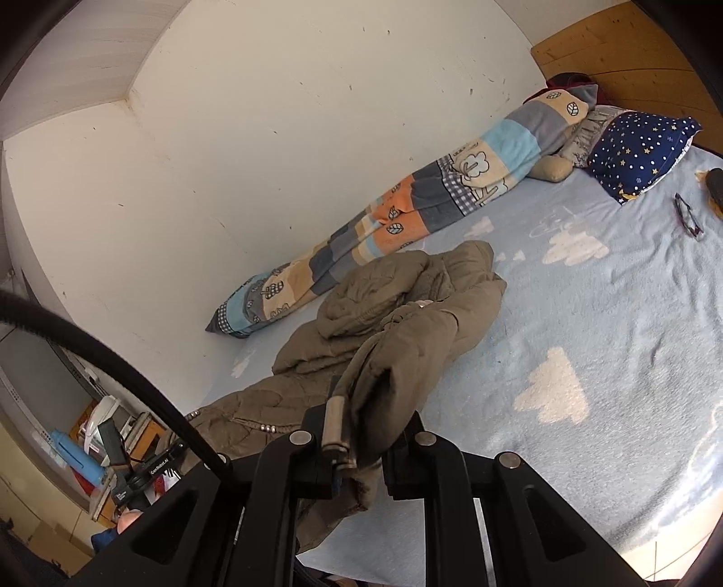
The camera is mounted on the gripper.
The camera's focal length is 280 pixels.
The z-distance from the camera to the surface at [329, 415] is 9 cm.
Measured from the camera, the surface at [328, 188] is 126 cm away.
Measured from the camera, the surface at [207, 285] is 132 cm away.
